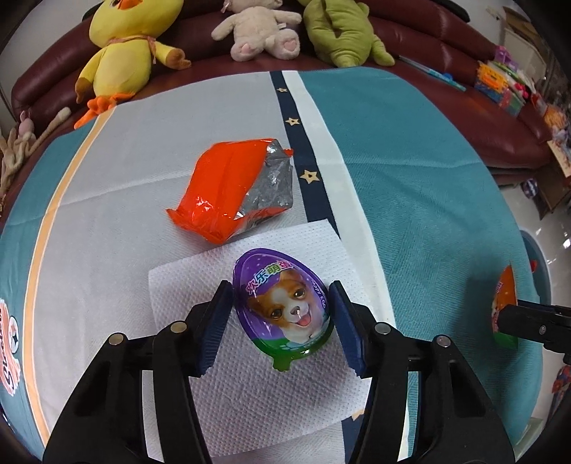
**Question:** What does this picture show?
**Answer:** A black gripper holds a round purple item with a puppy picture on it over a white paper sheet on a padded, striped surface, with a crumpled orange wrapper nearby and stuffed toys on a dark red sofa behind.

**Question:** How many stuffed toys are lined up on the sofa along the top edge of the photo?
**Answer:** Three.

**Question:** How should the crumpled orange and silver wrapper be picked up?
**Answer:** Pinch it lightly by a raised edge, since it is thin and crushes easily.

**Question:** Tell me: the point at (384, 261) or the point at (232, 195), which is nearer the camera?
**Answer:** Should be the point at (232, 195).

